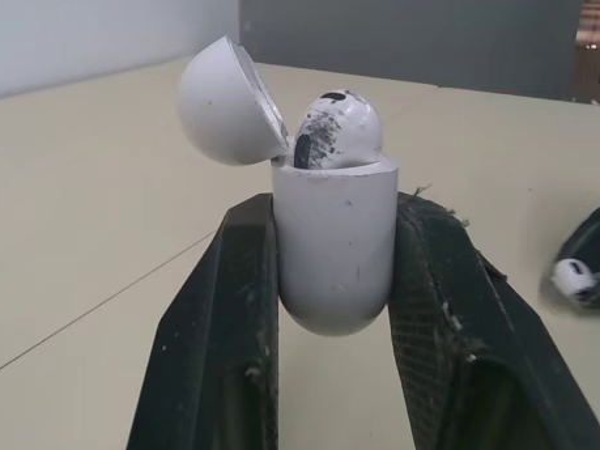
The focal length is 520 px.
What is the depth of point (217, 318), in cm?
6.3
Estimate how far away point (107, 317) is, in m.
0.244
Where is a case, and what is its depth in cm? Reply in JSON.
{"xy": [336, 246], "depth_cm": 7.5}
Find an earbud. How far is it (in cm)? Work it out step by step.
Position in the image: (574, 277)
Opposite edges: (556, 288), (586, 266)
Span in pixels = √((586 - 556)² + (288 - 266)²) = 37 px
Physical span ≈ 1.7 cm
Depth = focal length × physical span / span in pixels = 520 × 1.7 / 37 = 23.9 cm
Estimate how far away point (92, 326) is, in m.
0.238
